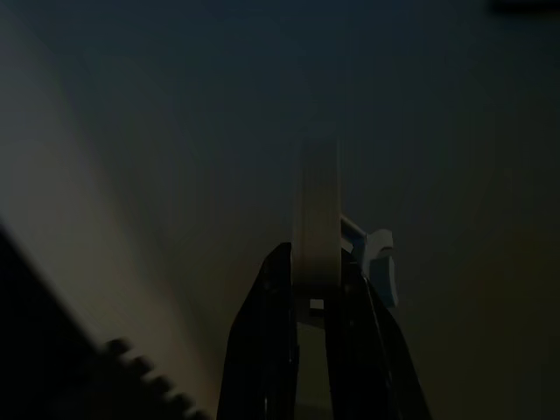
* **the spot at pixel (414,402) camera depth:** 6 cm.
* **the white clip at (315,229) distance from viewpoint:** 9 cm.
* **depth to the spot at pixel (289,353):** 7 cm.
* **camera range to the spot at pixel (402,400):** 6 cm.
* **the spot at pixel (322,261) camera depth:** 8 cm.
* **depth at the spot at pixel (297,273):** 8 cm.
